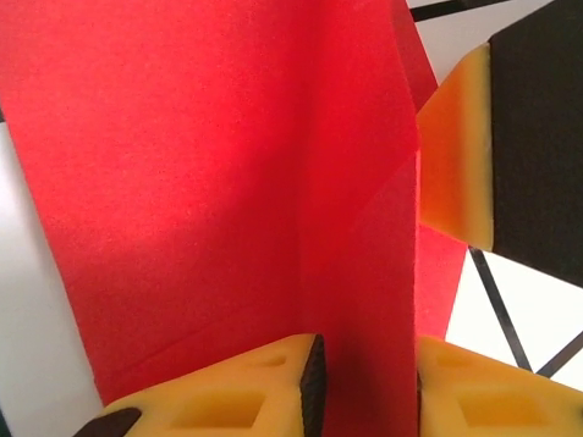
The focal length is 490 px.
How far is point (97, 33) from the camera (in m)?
0.09
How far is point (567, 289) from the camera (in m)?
0.14
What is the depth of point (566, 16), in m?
0.08
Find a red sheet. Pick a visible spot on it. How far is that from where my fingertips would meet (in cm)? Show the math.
Where the fingertips would meet: pixel (363, 356), depth: about 9.4 cm
Red sheet: pixel (199, 56), depth: about 9.8 cm
Ahead = object depth - fingertip depth = 9.8 - 9.4 = 0.4 cm
Right of the fingertips: about -3.3 cm
Down from the fingertips: about -6.0 cm
Total distance = sqrt(ahead^2 + right^2 + down^2) = sqrt(0.4^2 + (-3.3)^2 + (-6.0)^2) = 6.9 cm
